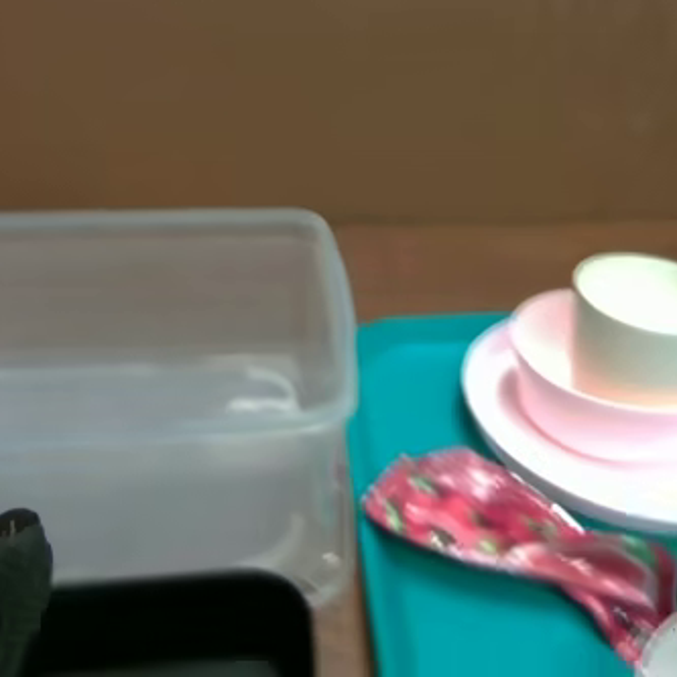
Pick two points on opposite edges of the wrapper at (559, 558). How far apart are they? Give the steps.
True size ≈ 13.0 cm
Endpoints: (389, 467), (665, 615)
Size in the image = √((665 − 389)² + (615 − 467)²) = 313 px
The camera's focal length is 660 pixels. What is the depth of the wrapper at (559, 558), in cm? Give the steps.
Distance = focal length × true size / size in the image = 660 × 13.0 / 313 = 27.4 cm
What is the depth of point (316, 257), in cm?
35.7
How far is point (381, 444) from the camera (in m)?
0.367
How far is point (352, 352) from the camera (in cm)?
26.3
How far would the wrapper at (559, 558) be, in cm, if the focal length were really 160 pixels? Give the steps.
Distance = focal length × true size / size in the image = 160 × 13.0 / 313 = 6.6 cm
